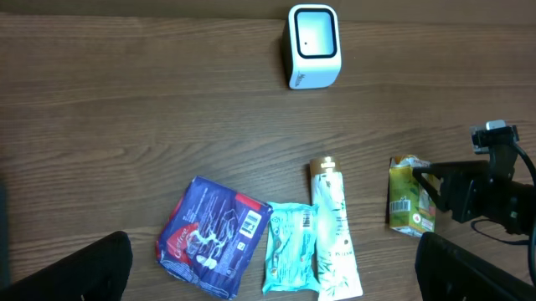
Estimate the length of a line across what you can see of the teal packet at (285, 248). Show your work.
Real span ≈ 6.9 cm
Edges: (267, 248), (314, 248)
Span in pixels = 314 − 267 = 47 px
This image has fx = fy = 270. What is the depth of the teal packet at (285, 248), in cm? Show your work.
Depth = focal length × real span / span in pixels = 270 × 6.9 / 47 = 39.6 cm
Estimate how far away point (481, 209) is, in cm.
35.3
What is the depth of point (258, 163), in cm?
45.1
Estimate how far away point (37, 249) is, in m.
0.359
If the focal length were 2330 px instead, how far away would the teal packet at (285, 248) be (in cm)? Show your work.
Depth = focal length × real span / span in pixels = 2330 × 6.9 / 47 = 342.1 cm
